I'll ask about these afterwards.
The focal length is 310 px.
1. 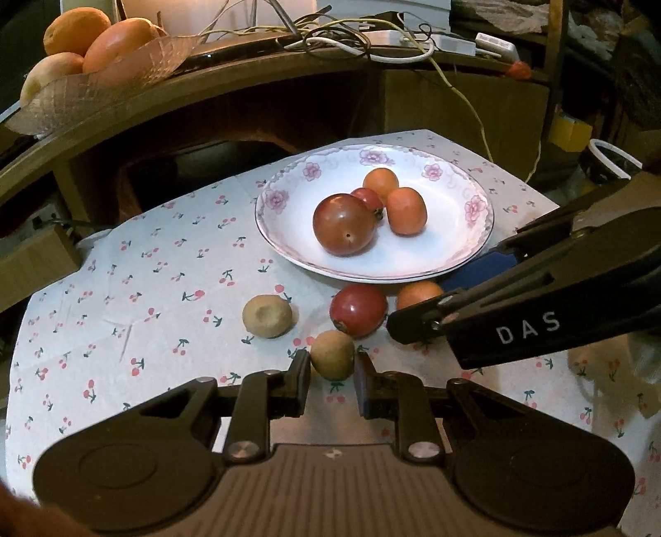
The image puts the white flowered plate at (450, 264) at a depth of 18 centimeters.
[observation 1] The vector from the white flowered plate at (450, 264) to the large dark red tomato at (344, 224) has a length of 7 centimeters.
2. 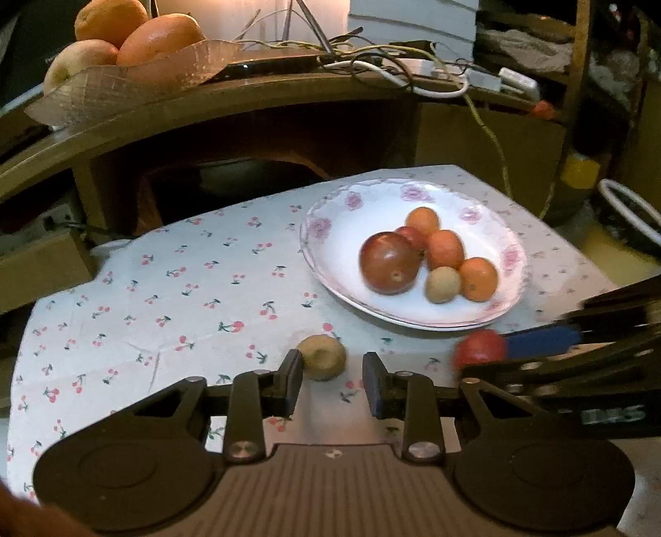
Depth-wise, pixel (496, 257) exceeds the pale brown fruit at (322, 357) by 7 centimeters.
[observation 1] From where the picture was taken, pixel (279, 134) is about 36 centimeters away.
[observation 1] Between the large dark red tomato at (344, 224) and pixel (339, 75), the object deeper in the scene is pixel (339, 75).
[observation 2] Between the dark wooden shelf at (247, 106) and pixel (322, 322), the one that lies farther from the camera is the dark wooden shelf at (247, 106).
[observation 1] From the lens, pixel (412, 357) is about 17 centimeters away.
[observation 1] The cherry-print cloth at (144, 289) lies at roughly 21 centimeters from the camera.
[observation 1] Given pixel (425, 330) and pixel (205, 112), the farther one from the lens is pixel (205, 112).
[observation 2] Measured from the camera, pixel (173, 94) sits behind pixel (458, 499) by 17 centimeters.
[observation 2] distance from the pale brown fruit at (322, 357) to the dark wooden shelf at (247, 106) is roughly 24 centimeters
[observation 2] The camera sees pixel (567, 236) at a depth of 80 centimeters.
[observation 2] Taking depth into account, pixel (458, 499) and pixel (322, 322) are 17 centimeters apart.
